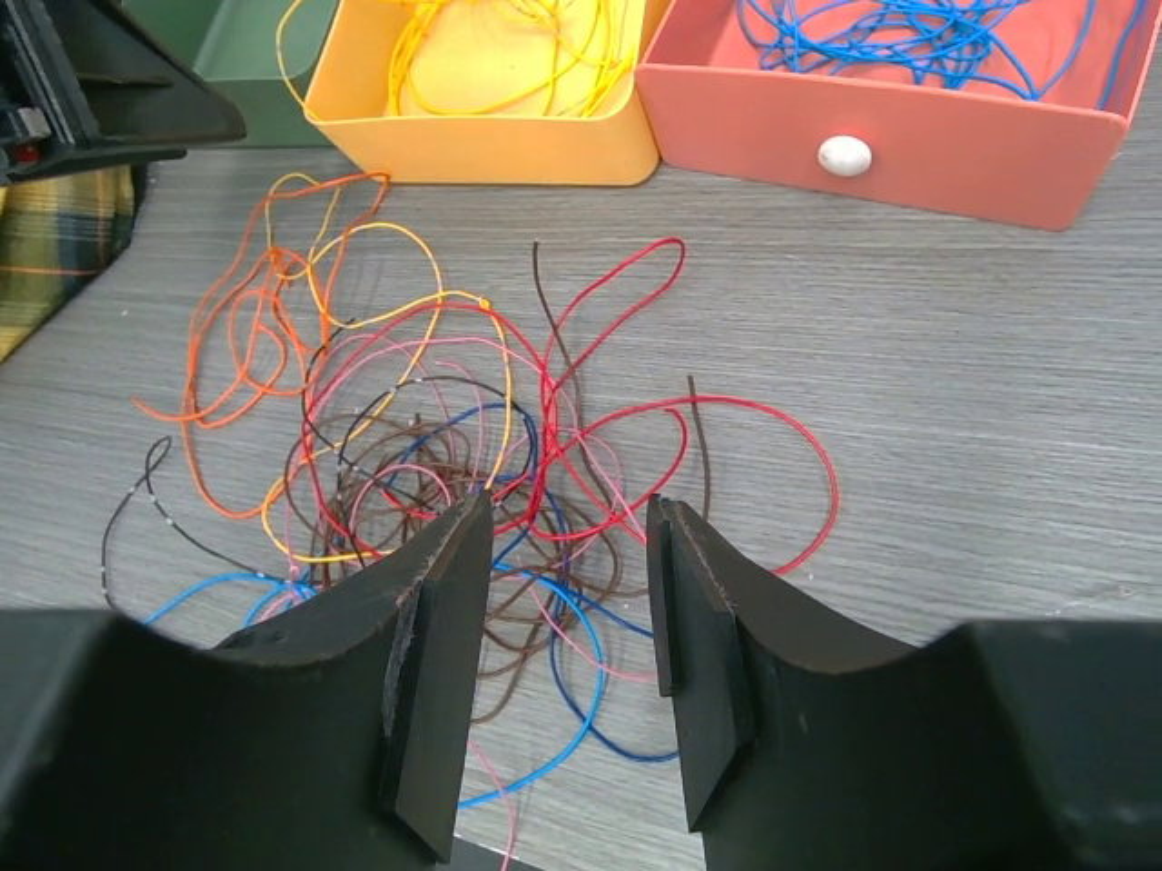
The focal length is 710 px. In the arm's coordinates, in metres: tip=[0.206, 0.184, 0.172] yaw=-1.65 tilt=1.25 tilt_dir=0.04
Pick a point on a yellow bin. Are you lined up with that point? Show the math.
Yellow bin: pixel (474, 62)
Going straight down, the gripper lands at: (706, 607)
Error right in the picture ~ -0.116 m
Error up in the picture ~ 0.316 m
Picture right, in the arm's axes = (cos(yaw), sin(yaw)) = (cos(-1.65), sin(-1.65)) = (-0.079, -0.997)
Picture up, in the arm's axes = (-sin(yaw), cos(yaw)) = (0.997, -0.079)
Move = error right * picture right + error up * picture up = -0.116 * (-0.079, -0.997) + 0.316 * (0.997, -0.079) = (0.324, 0.091) m
Goal = tip + move = (0.206, 0.184) + (0.324, 0.091) = (0.530, 0.275) m
Length of the move = sqrt(0.324**2 + 0.091**2) = 0.337 m
Lined up (within 0.02 m)? 0.337 >= 0.02, so no
